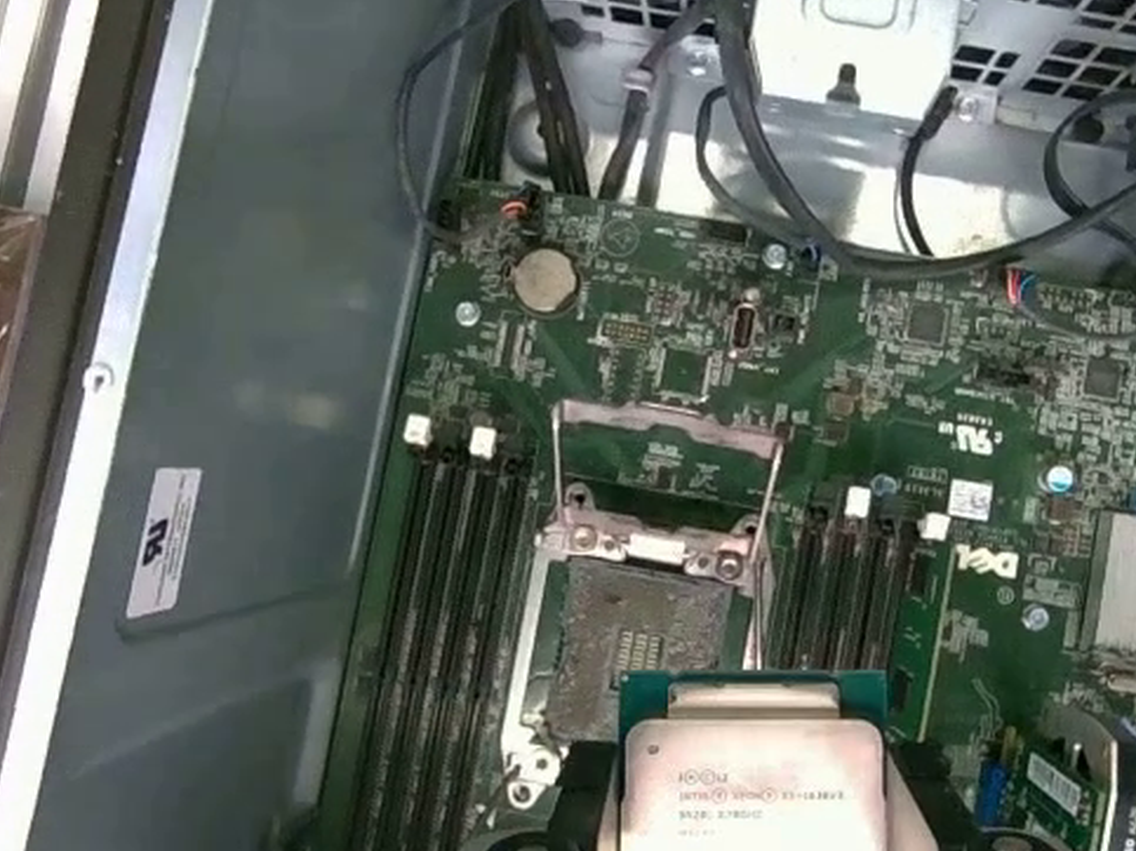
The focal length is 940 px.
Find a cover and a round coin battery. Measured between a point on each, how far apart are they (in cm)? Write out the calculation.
Cover: at (662, 534), depth ≈ 28.5 cm
Round coin battery: at (544, 276), depth ≈ 29.6 cm
Difference across the image ≈ 8.9 cm
Depth difference = 29.6 - 28.5 = 1.1 cm
Total distance = √(difference across the image² + depth difference²) = √(8.9² + 1.1²) = 9.0 cm
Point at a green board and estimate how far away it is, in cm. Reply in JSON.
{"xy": [989, 384], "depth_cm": 29.7}
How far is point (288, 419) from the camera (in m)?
0.230
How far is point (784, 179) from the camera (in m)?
0.252
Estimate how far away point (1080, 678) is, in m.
0.290
